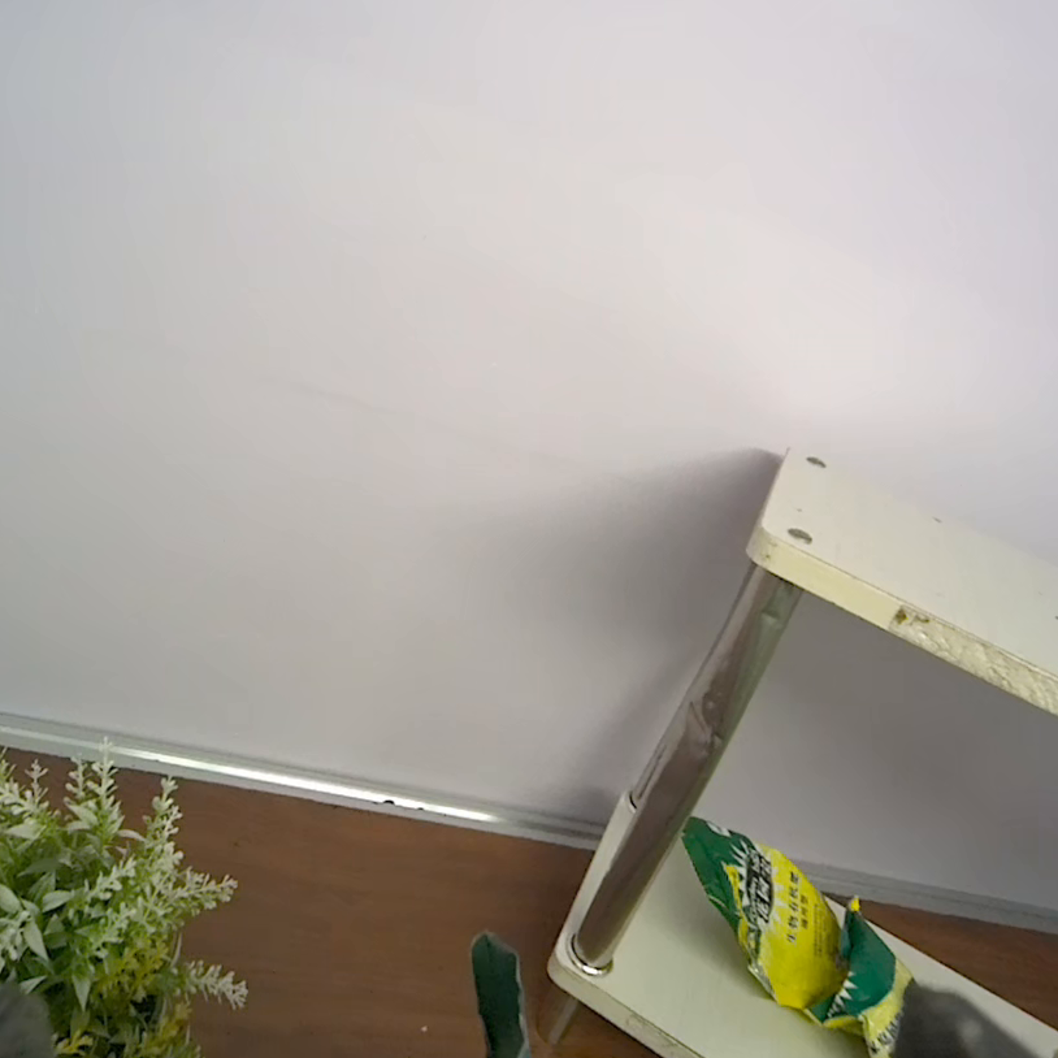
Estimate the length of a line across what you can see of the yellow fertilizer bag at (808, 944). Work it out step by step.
True size ≈ 6.5 cm
Edge pixels: (767, 990), (838, 912)
Apparent size = √((838 - 767)² + (990 - 912)²) = 105 px
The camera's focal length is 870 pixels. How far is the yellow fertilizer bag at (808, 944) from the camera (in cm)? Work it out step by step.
Depth = focal length × true size / apparent size = 870 × 6.5 / 105 = 53.9 cm
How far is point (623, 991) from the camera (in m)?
0.526
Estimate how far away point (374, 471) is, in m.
0.586
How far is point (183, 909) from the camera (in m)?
0.365
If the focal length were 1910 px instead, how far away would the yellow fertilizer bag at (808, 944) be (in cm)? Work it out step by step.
Depth = focal length × true size / apparent size = 1910 × 6.5 / 105 = 118.2 cm
